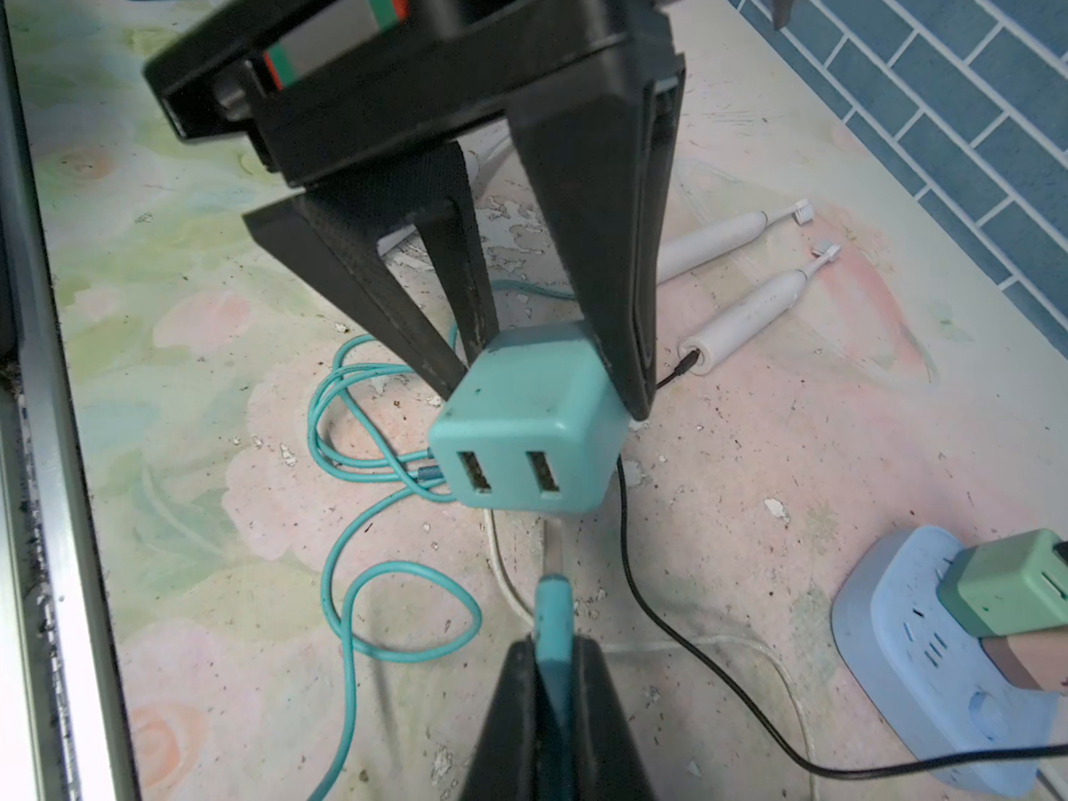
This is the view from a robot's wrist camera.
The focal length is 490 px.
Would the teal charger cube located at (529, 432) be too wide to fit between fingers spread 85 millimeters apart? Nope
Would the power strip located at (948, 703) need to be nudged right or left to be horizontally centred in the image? Left
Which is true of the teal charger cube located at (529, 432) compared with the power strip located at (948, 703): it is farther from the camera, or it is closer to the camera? Closer
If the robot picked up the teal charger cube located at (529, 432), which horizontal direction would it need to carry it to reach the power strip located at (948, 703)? Right
